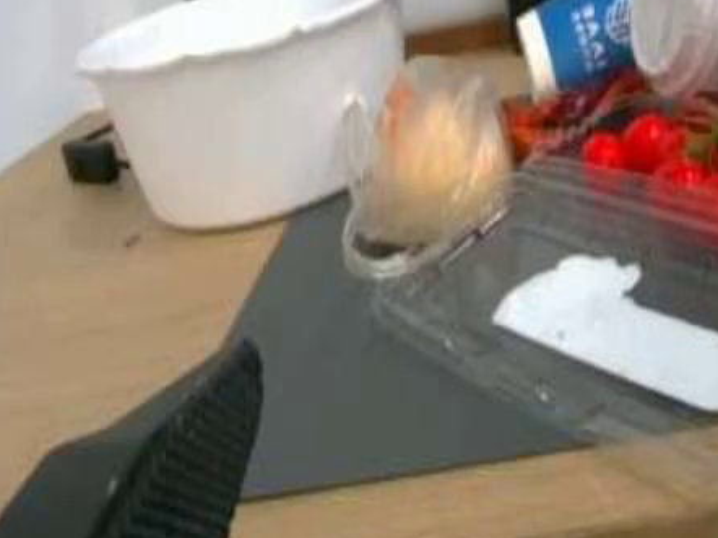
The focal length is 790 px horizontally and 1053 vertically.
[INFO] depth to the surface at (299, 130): 19.6in
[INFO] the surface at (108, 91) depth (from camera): 20.1in
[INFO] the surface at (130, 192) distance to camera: 25.6in
